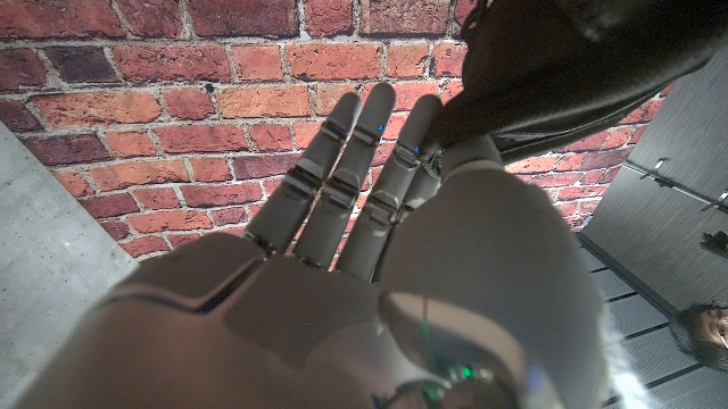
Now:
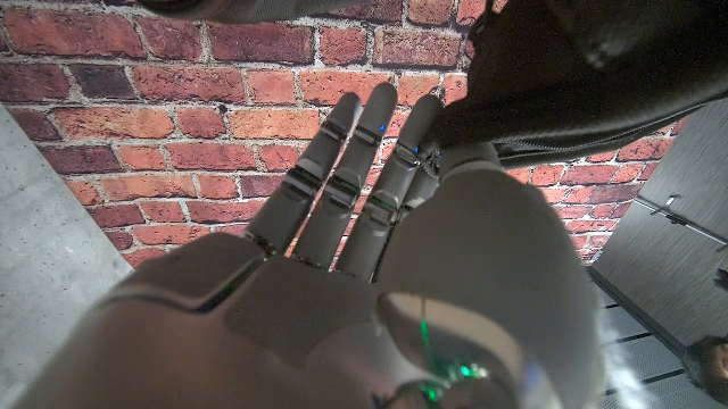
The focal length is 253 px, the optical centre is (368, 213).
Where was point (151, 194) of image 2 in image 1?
[144, 181]
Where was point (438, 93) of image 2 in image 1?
[428, 63]
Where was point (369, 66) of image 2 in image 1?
[356, 36]
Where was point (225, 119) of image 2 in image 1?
[213, 99]
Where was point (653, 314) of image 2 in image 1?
[639, 274]
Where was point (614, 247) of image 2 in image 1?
[604, 211]
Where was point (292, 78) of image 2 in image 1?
[278, 53]
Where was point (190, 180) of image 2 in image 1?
[182, 164]
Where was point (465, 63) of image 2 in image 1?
[455, 29]
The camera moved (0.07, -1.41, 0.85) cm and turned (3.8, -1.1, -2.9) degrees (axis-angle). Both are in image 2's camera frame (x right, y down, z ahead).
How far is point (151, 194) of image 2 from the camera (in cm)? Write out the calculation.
In image 1: (144, 181)
Lens distortion: small
Without the rotation = (144, 181) rotated by (-3.8, 1.1, 2.9) degrees = (156, 187)
Shift in y = 187 - 194 = -7 px, too small to triangulate
Depth ≈ 59.6 cm
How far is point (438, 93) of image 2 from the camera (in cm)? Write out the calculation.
In image 1: (428, 63)
Lens distortion: small, but non-square pixels can throw off triangulation
Depth ≈ 55.1 cm
